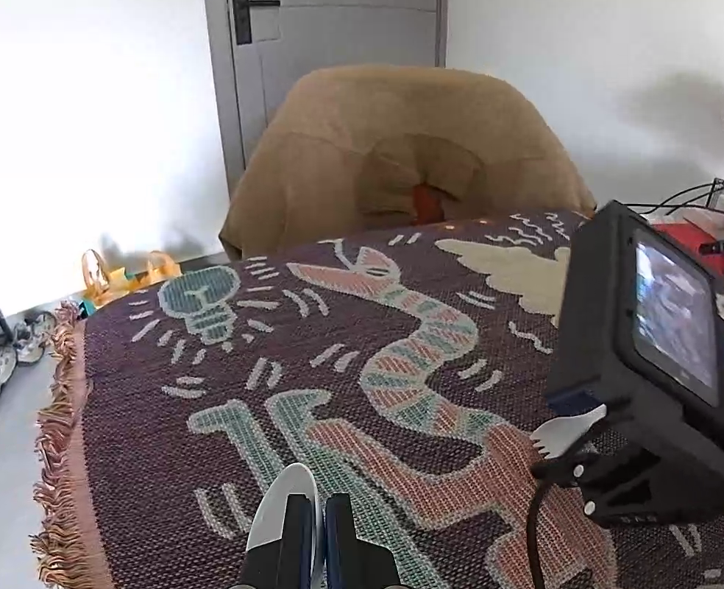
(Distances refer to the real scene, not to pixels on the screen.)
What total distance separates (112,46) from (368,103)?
1080 millimetres

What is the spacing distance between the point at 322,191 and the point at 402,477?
45.0 cm

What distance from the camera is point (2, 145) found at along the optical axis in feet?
3.663

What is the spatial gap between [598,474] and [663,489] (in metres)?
0.044

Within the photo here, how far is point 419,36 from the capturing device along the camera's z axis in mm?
1571

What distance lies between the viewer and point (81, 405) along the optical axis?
0.916ft

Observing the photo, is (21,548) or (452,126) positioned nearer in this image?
(452,126)

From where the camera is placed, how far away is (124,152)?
1366 mm

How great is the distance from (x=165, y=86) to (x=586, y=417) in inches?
59.83

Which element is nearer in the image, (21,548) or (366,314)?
(366,314)

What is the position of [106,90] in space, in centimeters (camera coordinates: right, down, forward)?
(-79.6, -72.3, 121.7)

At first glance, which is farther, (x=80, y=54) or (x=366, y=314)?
(x=80, y=54)

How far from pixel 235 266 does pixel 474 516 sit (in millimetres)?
323

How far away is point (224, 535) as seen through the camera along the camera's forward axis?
213 millimetres

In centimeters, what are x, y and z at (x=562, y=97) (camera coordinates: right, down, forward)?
(60.3, -61.7, 118.3)

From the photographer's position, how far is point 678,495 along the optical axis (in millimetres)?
147

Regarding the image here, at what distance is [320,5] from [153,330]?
146.6 centimetres

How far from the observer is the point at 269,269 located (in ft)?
1.433

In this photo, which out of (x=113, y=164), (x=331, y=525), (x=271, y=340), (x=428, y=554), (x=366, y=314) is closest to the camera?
(x=331, y=525)

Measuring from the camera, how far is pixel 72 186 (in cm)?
133.0

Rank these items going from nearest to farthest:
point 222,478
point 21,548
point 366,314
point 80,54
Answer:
point 222,478 < point 366,314 < point 21,548 < point 80,54

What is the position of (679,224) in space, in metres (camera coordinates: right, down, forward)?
(0.567, -0.157, 0.664)

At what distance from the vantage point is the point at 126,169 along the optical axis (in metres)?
1.400
